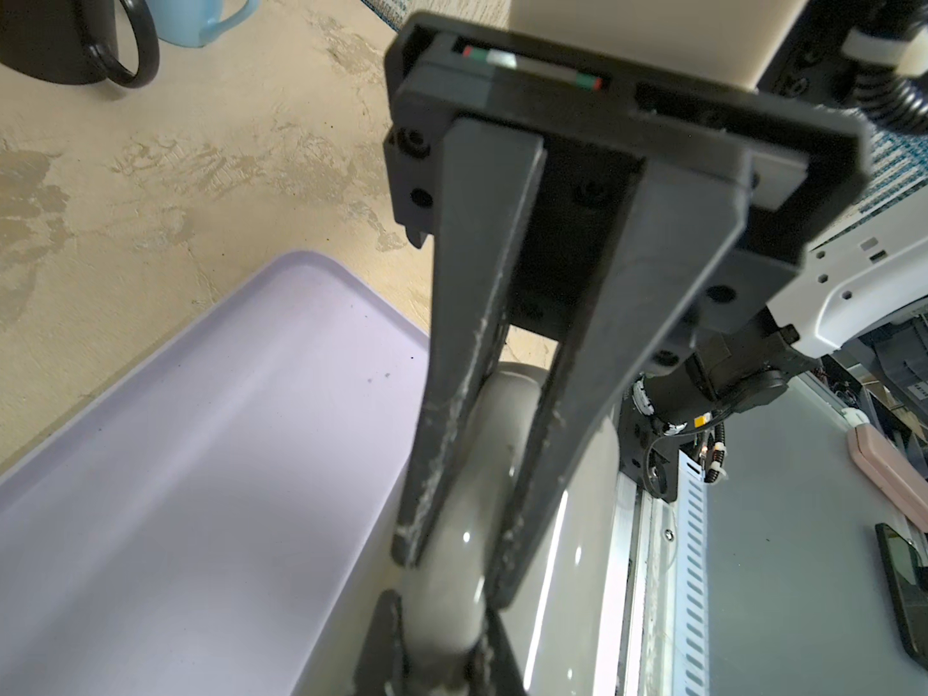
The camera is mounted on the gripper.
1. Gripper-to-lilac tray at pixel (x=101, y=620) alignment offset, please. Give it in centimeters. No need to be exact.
15 to the left, 8 down
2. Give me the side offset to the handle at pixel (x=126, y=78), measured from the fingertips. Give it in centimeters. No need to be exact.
23 to the left
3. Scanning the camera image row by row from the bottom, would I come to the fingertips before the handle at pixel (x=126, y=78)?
yes
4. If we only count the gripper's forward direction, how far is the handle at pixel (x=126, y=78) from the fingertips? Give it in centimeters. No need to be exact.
29
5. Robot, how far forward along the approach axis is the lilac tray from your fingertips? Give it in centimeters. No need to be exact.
6
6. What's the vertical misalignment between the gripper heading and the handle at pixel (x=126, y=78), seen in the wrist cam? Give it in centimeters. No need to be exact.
12 up
